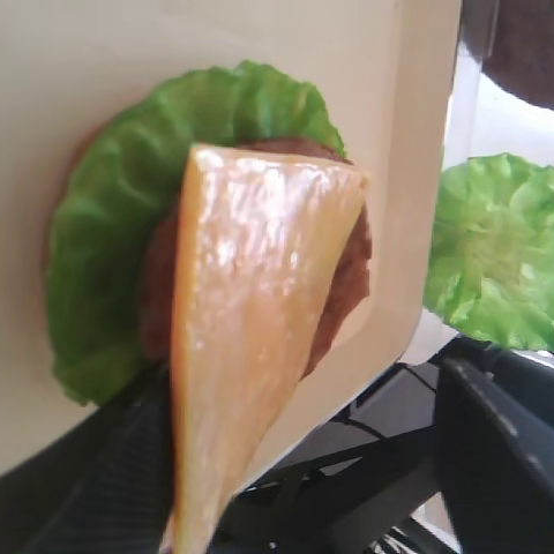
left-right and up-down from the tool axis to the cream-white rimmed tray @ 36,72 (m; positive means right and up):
[-0.067, 0.060]
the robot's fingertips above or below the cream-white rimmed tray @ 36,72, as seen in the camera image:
below
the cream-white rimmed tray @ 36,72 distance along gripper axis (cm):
4.3
